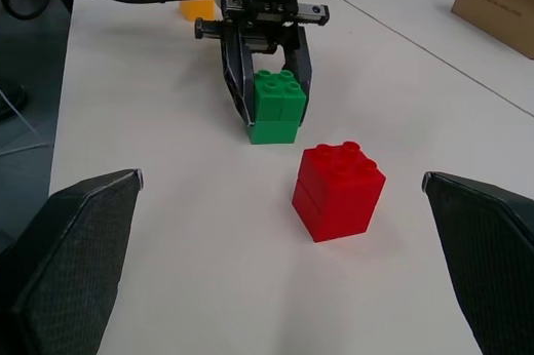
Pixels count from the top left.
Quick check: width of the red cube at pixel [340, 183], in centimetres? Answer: 4.1 cm
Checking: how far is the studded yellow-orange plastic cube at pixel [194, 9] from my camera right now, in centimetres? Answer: 43.6 cm
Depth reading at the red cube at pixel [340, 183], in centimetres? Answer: 18.8 cm
